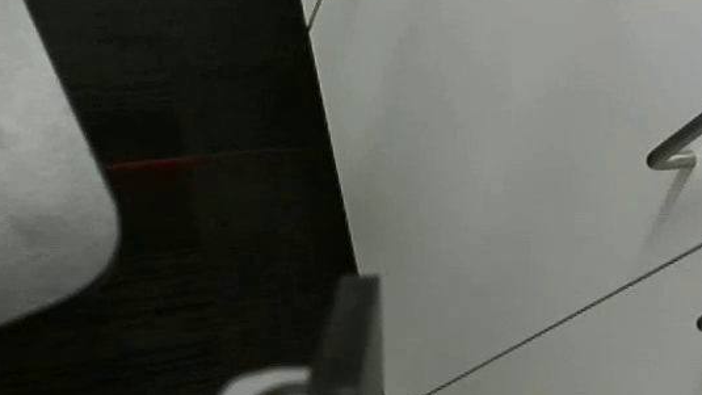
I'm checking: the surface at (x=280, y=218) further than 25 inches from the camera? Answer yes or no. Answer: yes
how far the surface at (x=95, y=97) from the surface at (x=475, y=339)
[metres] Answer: 0.655 metres
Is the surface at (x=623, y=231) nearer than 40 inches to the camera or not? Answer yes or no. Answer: yes
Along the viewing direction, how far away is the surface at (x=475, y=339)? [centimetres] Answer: 76.7 centimetres
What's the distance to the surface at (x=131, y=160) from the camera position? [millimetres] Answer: 1206 millimetres
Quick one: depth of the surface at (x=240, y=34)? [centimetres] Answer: 129.2 centimetres
